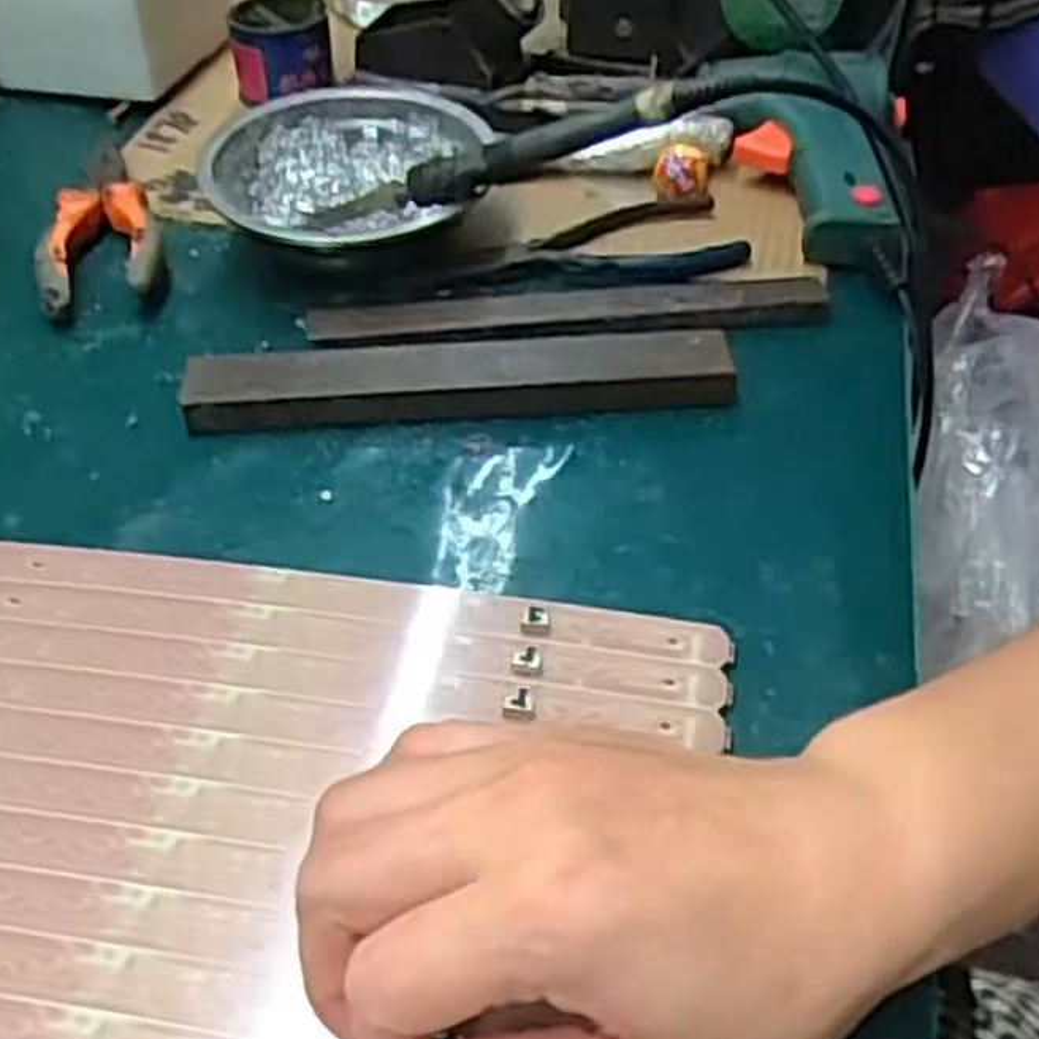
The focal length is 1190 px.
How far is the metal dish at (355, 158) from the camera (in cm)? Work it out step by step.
Edge pixels: (196, 182), (497, 135)
Real size parallel to the image plane: about 13.4 cm
Apparent size = sqrt((497 - 196)^2 + (182 - 135)^2) = 305 px
Depth = focal length * real size / apparent size = 1190 * 13.4 / 305 = 52.3 cm
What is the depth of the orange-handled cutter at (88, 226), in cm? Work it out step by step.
Edge pixels: (116, 147), (55, 324)
Real size parallel to the image plane: about 8.3 cm
Apparent size = sqrt((116 - 55)^2 + (324 - 147)^2) = 187 px
Depth = focal length * real size / apparent size = 1190 * 8.3 / 187 = 52.8 cm
